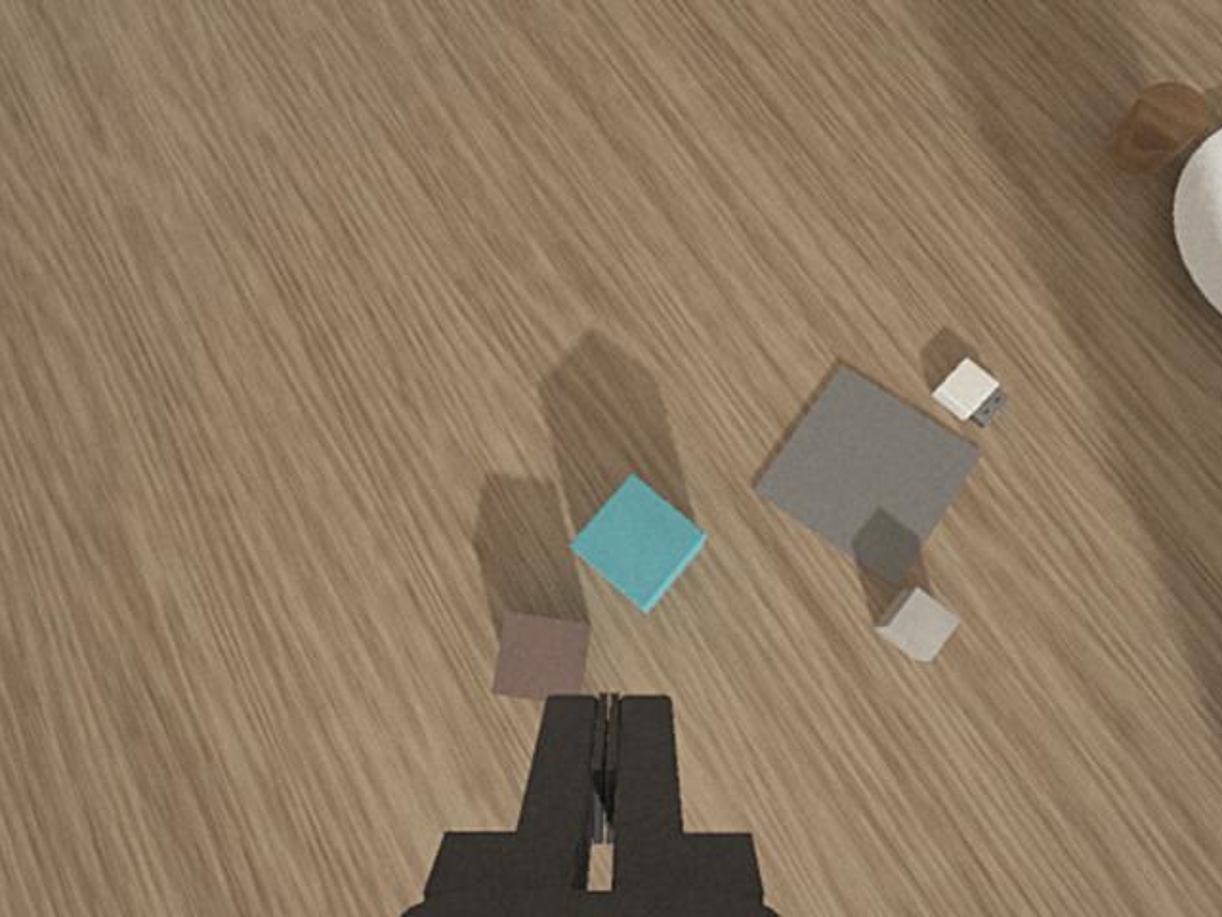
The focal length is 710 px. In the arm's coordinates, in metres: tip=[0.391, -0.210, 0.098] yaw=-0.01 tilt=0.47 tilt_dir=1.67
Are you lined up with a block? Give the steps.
Block: pixel (541, 658)
Spot straight below the gripper: (642, 680)
Offset right in the picture ≈ -0.045 m
Offset up in the picture ≈ 0.012 m
Picture right, in the arm's axes = (cos(yaw), sin(yaw)) = (cos(-0.01), sin(-0.01)) = (1.000, -0.010)
Picture up, in the arm's axes = (-sin(yaw), cos(yaw)) = (0.010, 1.000)
Move = offset right * picture right + offset up * picture up = -0.045 * (1.000, -0.010) + 0.012 * (0.010, 1.000) = (-0.045, 0.012) m
Target = tip + move = (0.391, -0.210) + (-0.045, 0.012) = (0.346, -0.198) m
Distance to move = sqrt((-0.045)^2 + 0.012^2) = 0.047 m
Lined up (within 0.02 m)? 0.047 >= 0.02, so no
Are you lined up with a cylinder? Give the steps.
Cylinder: pixel (1156, 128)
Spot straight below the gripper: (642, 680)
Offset right in the picture ≈ 0.275 m
Offset up in the picture ≈ 0.288 m
Picture right, in the arm's axes = (cos(yaw), sin(yaw)) = (cos(-0.01), sin(-0.01)) = (1.000, -0.010)
Picture up, in the arm's axes = (-sin(yaw), cos(yaw)) = (0.010, 1.000)
Move = offset right * picture right + offset up * picture up = 0.275 * (1.000, -0.010) + 0.288 * (0.010, 1.000) = (0.278, 0.285) m
Target = tip + move = (0.391, -0.210) + (0.278, 0.285) = (0.669, 0.075) m
Distance to move = sqrt(0.278^2 + 0.285^2) = 0.398 m
Lined up (within 0.02 m)? 0.398 >= 0.02, so no
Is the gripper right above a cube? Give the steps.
Cube: pixel (638, 541)
Spot straight below the gripper: (642, 680)
Offset right in the picture ≈ -0.001 m
Offset up in the picture ≈ 0.064 m
Picture right, in the arm's axes = (cos(yaw), sin(yaw)) = (cos(-0.01), sin(-0.01)) = (1.000, -0.010)
Picture up, in the arm's axes = (-sin(yaw), cos(yaw)) = (0.010, 1.000)
Move = offset right * picture right + offset up * picture up = -0.001 * (1.000, -0.010) + 0.064 * (0.010, 1.000) = (0.000, 0.064) m
Target = tip + move = (0.391, -0.210) + (0.000, 0.064) = (0.391, -0.146) m
Distance to move = sqrt(0.000^2 + 0.064^2) = 0.064 m
Lined up (within 0.02 m)? 0.064 >= 0.02, so no
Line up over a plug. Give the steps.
Plug: pixel (970, 394)
Spot straight below the gripper: (642, 680)
Offset right in the picture ≈ 0.171 m
Offset up in the picture ≈ 0.146 m
Picture right, in the arm's axes = (cos(yaw), sin(yaw)) = (cos(-0.01), sin(-0.01)) = (1.000, -0.010)
Picture up, in the arm's axes = (-sin(yaw), cos(yaw)) = (0.010, 1.000)
Move = offset right * picture right + offset up * picture up = 0.171 * (1.000, -0.010) + 0.146 * (0.010, 1.000) = (0.172, 0.144) m
Target = tip + move = (0.391, -0.210) + (0.172, 0.144) = (0.563, -0.066) m
Distance to move = sqrt(0.172^2 + 0.144^2) = 0.224 m
Lined up to begin with (within 0.02 m)? 0.224 >= 0.02, so no
